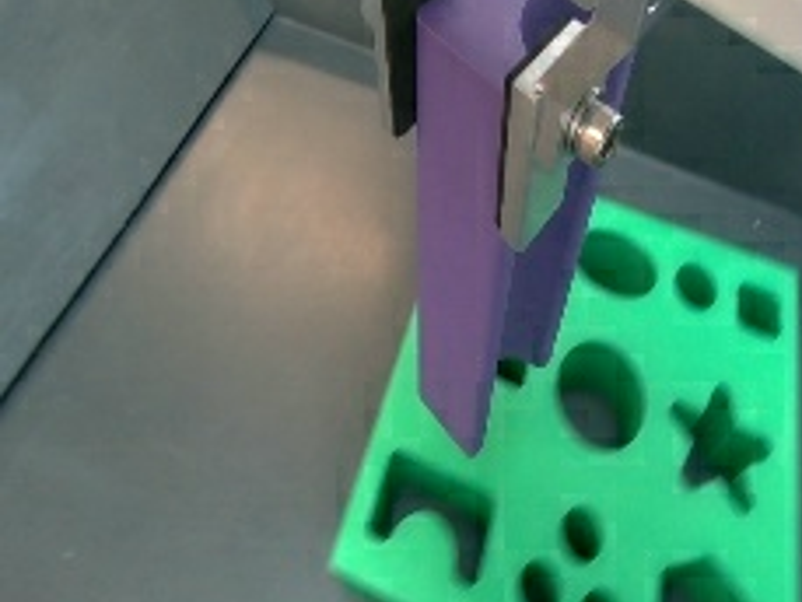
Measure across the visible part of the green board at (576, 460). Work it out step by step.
Real span ≈ 24.2 cm
Edges: (365, 460), (800, 460)
Span in pixels = 800 − 365 = 435 px
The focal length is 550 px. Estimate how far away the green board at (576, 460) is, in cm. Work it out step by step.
Depth = focal length × real span ÷ span in pixels = 550 × 24.2 ÷ 435 = 30.6 cm
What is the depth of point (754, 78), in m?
0.39
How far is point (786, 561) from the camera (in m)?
0.28
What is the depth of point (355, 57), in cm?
51.4
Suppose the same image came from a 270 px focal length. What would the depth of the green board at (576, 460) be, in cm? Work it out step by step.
Depth = focal length × real span ÷ span in pixels = 270 × 24.2 ÷ 435 = 15.0 cm
